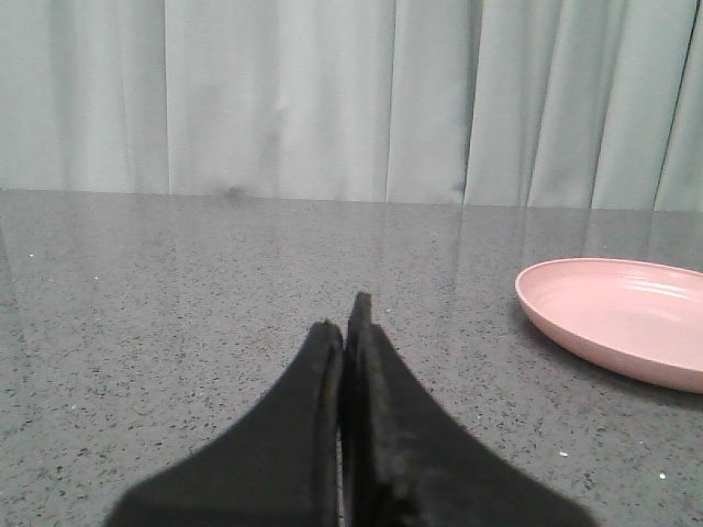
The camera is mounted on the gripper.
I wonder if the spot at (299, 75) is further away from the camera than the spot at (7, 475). Yes
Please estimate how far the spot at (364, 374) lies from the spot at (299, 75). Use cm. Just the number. 70.1
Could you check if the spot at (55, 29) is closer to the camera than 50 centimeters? No
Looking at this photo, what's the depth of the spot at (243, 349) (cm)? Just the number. 35.9
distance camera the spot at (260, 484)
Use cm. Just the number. 6.0
